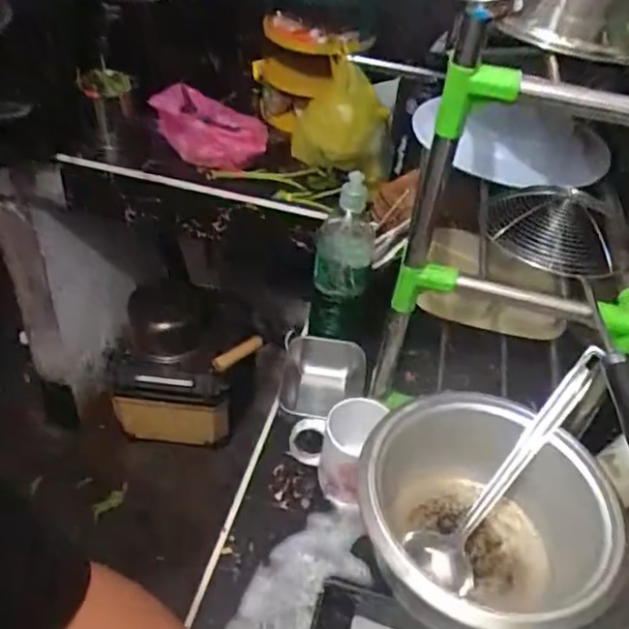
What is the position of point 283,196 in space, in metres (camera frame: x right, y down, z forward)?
(-0.058, -0.219, 1.171)

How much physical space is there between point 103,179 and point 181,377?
23.23 inches

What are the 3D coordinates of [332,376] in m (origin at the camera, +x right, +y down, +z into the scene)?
(0.025, 0.086, 0.864)

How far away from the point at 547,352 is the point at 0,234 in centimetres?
118.7

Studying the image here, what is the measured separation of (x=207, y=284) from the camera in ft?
5.50

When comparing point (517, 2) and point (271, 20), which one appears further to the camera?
point (271, 20)

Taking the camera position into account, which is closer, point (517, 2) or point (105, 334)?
point (517, 2)

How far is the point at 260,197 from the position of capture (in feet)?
3.83

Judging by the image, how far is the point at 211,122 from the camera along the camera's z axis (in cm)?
116.1

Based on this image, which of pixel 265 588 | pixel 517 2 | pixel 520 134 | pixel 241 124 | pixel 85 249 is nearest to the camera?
pixel 517 2

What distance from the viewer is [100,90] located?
1174mm

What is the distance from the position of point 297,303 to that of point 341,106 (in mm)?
513

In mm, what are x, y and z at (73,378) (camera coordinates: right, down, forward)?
(-649, 173, 1691)

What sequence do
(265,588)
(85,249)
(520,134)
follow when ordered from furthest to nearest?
(85,249) → (520,134) → (265,588)

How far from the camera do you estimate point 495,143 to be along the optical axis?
76.2cm

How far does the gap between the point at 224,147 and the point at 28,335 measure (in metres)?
0.81

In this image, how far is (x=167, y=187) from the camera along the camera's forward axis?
1.20m

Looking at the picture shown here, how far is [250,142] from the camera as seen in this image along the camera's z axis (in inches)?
45.82

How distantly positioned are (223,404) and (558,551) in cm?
107.5

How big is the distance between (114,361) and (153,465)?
34.9 cm

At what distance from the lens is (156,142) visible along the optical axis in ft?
3.98

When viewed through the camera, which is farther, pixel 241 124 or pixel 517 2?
pixel 241 124

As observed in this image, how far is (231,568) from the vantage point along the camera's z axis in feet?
2.13
